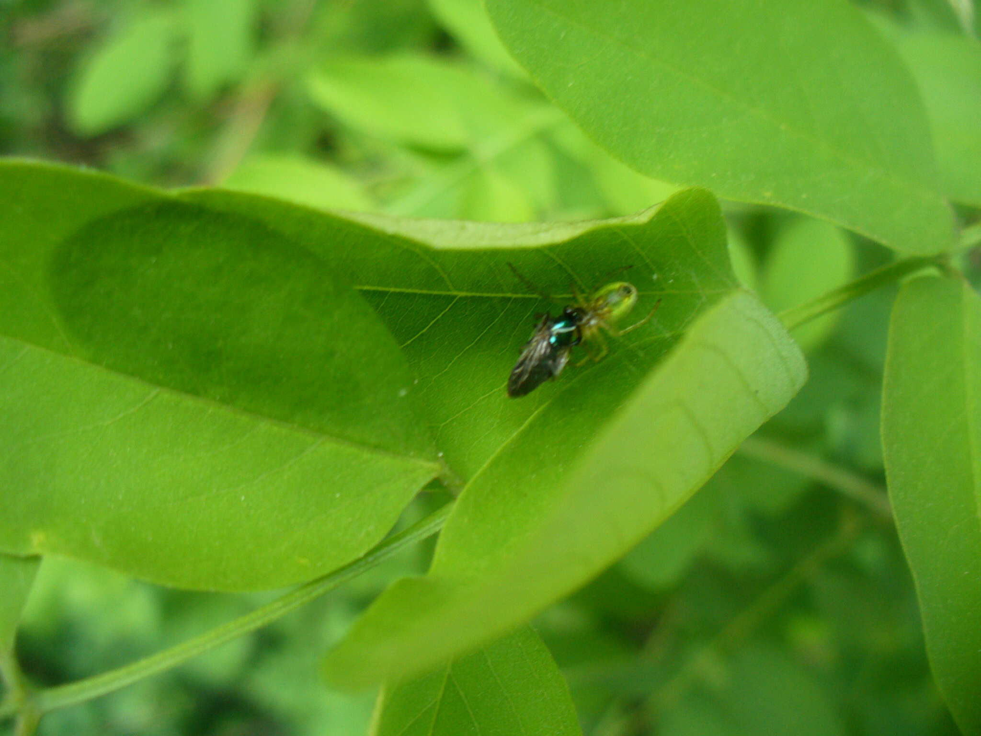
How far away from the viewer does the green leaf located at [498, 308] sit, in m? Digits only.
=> 0.07
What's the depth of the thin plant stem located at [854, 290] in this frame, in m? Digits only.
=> 0.07
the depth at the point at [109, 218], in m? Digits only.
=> 0.06
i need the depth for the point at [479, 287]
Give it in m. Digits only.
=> 0.06
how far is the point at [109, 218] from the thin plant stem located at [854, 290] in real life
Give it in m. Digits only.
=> 0.05
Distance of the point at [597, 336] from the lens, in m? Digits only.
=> 0.07
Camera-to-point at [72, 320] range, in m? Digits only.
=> 0.06
